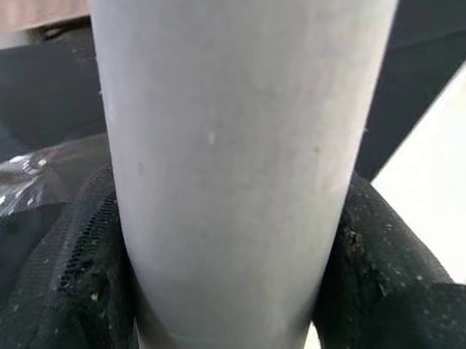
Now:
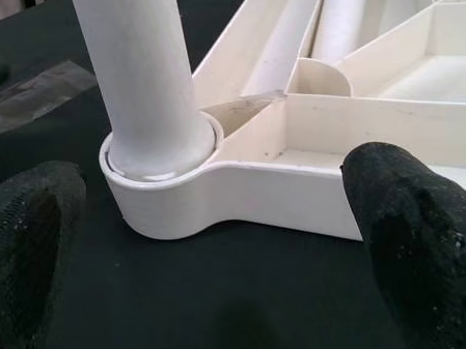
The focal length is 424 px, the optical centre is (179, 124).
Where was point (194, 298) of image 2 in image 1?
out of view
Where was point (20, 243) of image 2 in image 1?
on the gripper
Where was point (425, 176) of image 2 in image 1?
on the gripper
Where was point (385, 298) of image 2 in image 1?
on the gripper
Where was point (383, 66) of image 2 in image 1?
out of view
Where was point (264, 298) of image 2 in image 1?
out of view
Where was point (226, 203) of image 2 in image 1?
out of view
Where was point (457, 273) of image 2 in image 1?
on the gripper
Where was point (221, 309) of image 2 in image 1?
out of view
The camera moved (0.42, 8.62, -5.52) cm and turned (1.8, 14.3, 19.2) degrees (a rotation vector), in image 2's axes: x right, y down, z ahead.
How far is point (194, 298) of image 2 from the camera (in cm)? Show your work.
Match in image 1: out of view, so can't triangulate
Estimated depth ≈ 16.6 cm
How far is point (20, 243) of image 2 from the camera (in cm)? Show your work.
Match in image 1: it moves with the camera, so can't triangulate
Estimated depth ≈ 6.9 cm
